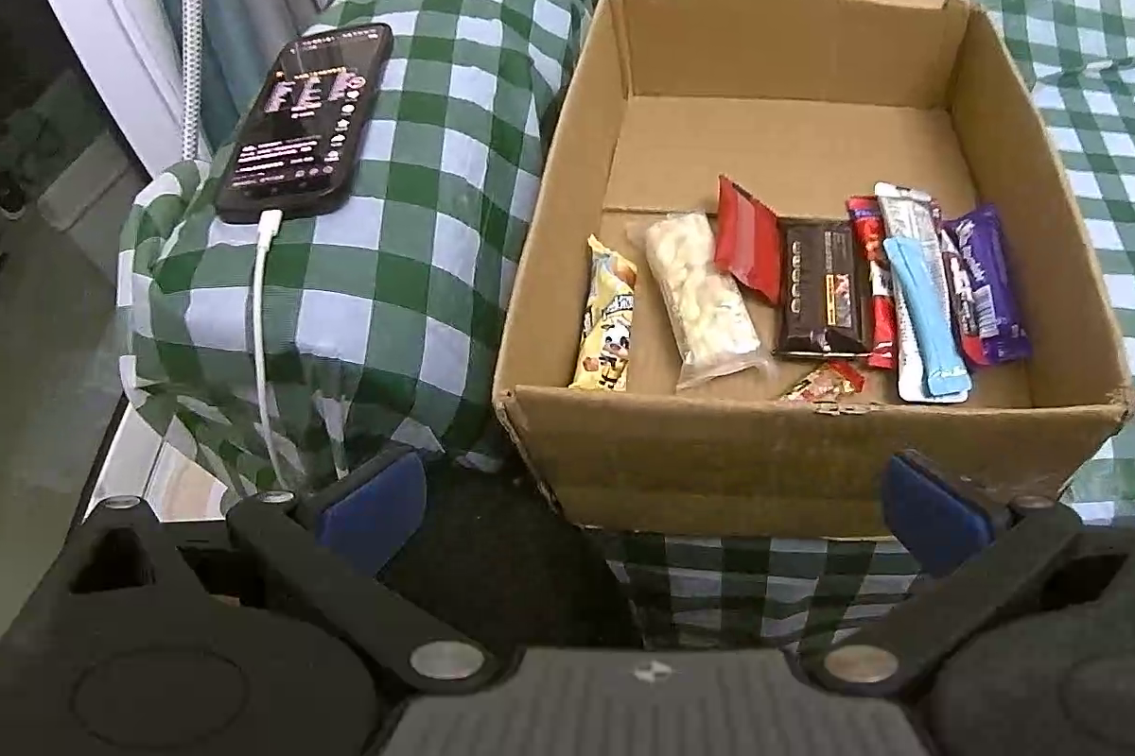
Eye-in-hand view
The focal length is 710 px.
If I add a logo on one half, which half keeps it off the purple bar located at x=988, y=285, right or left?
Left
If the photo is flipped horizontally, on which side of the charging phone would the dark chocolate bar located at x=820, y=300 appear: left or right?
Left
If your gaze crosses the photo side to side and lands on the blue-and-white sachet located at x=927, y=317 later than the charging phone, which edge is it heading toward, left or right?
Right
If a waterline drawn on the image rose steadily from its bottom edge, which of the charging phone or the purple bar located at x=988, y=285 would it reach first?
The purple bar
